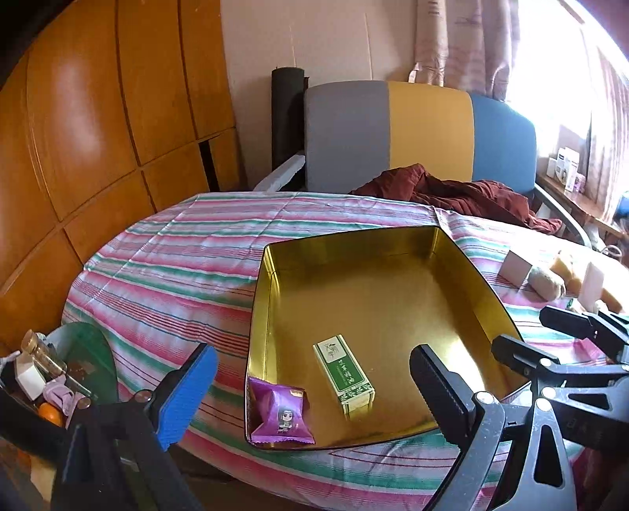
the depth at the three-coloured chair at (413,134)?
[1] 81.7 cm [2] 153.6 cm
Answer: [1] 81.7 cm
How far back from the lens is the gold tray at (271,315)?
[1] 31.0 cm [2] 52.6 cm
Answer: [1] 31.0 cm
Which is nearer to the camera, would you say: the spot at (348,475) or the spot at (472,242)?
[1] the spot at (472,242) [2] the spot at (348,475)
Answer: [2] the spot at (348,475)
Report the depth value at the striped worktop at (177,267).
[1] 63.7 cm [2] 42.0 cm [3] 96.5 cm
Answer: [2] 42.0 cm
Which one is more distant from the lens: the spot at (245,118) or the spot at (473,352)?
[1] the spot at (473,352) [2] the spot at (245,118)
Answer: [2] the spot at (245,118)
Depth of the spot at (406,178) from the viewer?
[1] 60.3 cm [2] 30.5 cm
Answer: [1] 60.3 cm
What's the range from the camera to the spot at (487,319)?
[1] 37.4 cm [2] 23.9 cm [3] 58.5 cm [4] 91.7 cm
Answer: [2] 23.9 cm
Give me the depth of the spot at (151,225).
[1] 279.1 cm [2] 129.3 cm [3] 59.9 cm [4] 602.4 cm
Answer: [3] 59.9 cm
